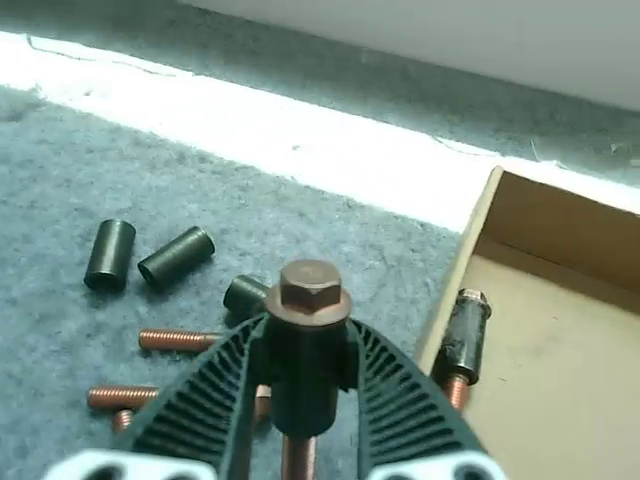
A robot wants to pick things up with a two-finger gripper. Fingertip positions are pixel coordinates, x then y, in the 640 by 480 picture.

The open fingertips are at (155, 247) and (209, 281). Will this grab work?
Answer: Yes

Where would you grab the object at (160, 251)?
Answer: [[155, 244], [205, 285]]

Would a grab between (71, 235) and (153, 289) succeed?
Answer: No

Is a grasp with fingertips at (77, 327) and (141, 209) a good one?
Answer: Yes

